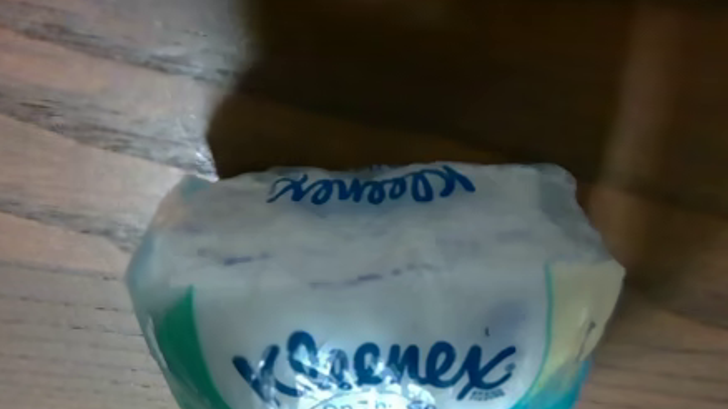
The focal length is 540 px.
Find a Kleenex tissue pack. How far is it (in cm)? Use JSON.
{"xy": [373, 303], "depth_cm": 5.5}
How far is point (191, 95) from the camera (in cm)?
6.9
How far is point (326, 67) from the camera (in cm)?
6.6
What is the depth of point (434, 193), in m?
0.062
